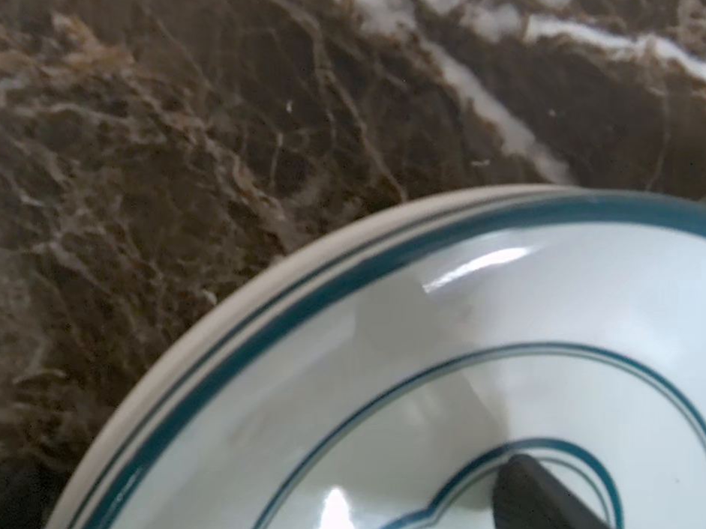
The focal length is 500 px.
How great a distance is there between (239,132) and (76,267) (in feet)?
0.125

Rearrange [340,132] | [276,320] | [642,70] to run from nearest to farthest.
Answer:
[276,320] → [340,132] → [642,70]

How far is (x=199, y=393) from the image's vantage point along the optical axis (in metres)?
0.076

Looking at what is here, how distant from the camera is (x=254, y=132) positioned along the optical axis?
9.2 cm

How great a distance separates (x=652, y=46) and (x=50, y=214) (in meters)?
0.129

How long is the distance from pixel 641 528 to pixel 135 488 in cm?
10.3

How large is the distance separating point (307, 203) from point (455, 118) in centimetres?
3.5

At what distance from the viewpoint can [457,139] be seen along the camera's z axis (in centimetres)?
10.8

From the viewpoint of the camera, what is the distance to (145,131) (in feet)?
0.279

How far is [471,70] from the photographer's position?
105 millimetres

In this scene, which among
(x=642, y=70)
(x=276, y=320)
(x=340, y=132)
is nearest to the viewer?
(x=276, y=320)

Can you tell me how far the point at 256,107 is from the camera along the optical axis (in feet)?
0.299

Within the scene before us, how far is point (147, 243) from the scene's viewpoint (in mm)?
90

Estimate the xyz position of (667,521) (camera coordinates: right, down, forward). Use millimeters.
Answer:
(62, 48, 124)

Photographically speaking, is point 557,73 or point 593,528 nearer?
point 593,528

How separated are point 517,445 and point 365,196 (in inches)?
2.02

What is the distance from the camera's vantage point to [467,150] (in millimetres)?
109

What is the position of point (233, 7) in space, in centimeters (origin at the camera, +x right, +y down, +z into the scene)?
(-2.2, -4.4, 8.5)

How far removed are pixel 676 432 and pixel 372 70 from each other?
0.294 ft

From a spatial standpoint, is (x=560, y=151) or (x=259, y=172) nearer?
(x=259, y=172)

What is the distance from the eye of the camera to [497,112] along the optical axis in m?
0.110

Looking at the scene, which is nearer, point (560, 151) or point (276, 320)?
point (276, 320)

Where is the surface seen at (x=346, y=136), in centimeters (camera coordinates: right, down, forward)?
(-0.2, -2.4, 9.9)
